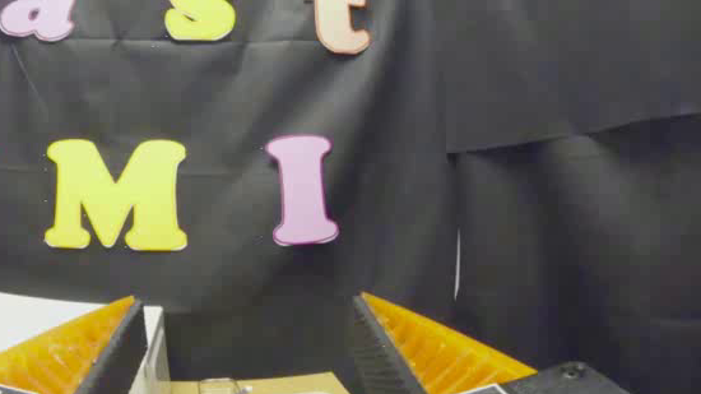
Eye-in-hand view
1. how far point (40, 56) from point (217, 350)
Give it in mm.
979 mm.
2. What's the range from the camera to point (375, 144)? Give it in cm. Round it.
106 cm.
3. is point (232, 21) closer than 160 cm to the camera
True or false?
True.
